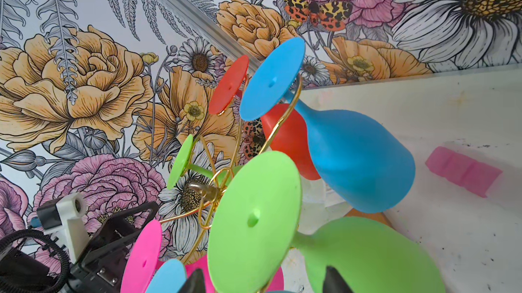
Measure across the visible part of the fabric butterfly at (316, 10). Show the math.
Physical span ≈ 13.8 cm
Opposite edges: (285, 3), (348, 18)
Span in pixels = √((348 - 285)² + (18 - 3)²) = 65 px
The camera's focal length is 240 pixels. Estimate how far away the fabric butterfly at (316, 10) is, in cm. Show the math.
Depth = focal length × physical span / span in pixels = 240 × 13.8 / 65 = 51.0 cm
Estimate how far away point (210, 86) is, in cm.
79.2
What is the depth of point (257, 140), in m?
0.92
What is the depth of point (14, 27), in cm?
55.7
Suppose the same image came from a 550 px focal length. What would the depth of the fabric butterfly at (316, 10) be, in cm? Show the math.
Depth = focal length × physical span / span in pixels = 550 × 13.8 / 65 = 116.8 cm
